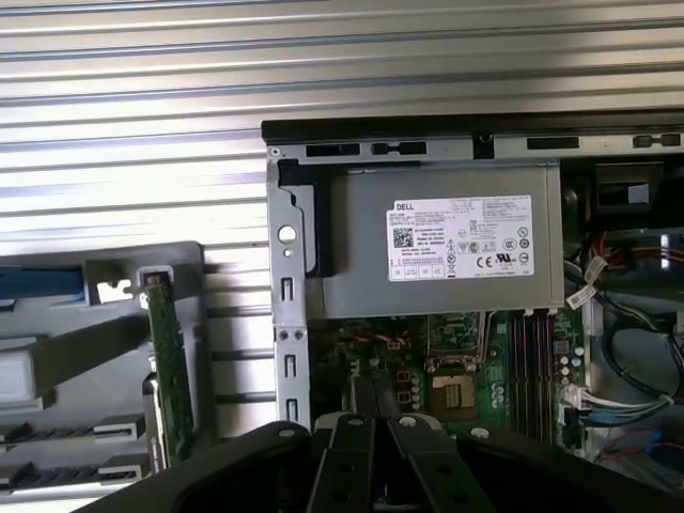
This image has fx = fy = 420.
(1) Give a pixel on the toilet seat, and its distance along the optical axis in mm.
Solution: No toilet seat in view, so I can't say.
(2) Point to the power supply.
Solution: column 449, row 251
